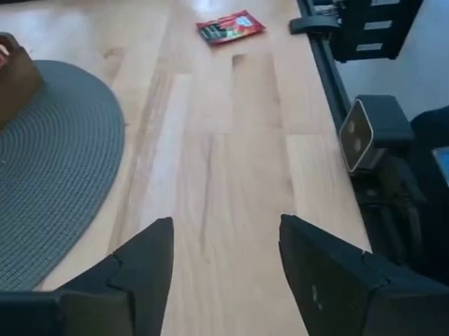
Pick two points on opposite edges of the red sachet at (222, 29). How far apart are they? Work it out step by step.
True size: about 7.4 cm
Edge pixels: (202, 35), (255, 20)
Apparent size = sqrt((255 - 202)^2 + (35 - 20)^2) = 55 px
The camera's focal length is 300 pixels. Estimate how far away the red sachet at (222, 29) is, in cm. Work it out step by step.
Depth = focal length * true size / apparent size = 300 * 7.4 / 55 = 40.4 cm
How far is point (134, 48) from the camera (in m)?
0.413
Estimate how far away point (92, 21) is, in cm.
48.4
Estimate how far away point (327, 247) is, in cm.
7.7
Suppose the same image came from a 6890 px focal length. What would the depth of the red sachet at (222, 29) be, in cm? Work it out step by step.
Depth = focal length * true size / apparent size = 6890 * 7.4 / 55 = 927.0 cm
